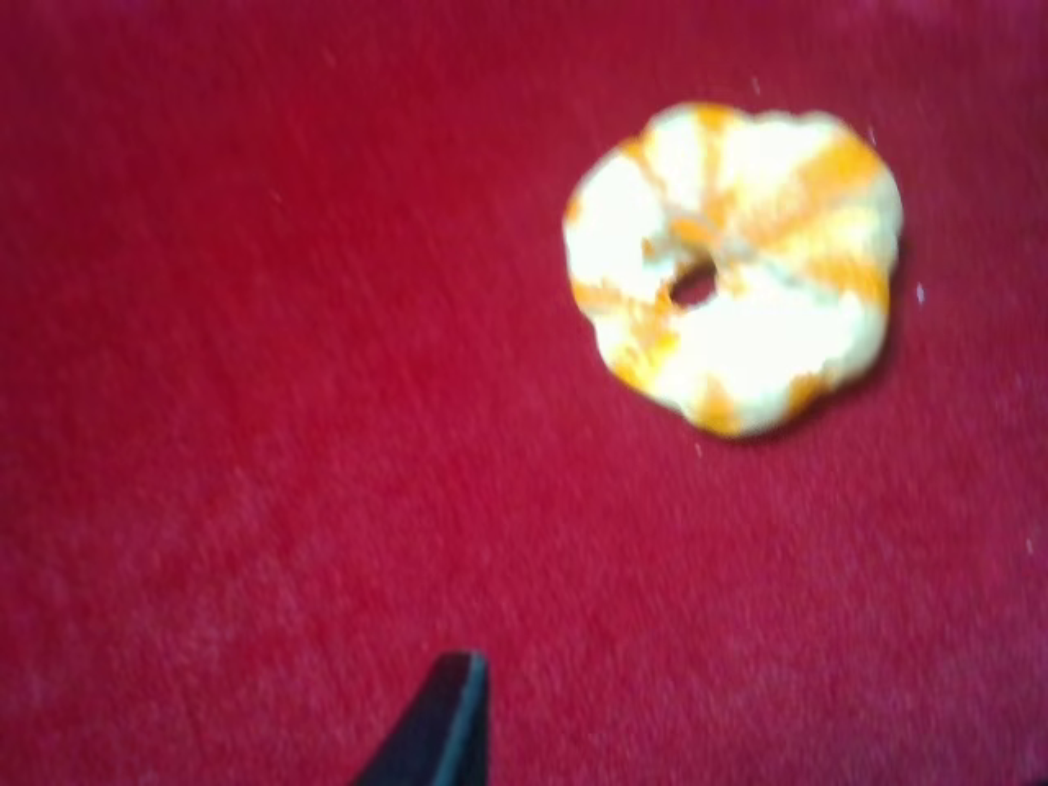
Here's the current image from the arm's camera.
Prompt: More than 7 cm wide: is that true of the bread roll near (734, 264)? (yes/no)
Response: Yes

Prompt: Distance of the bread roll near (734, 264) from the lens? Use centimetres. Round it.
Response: ~32 cm

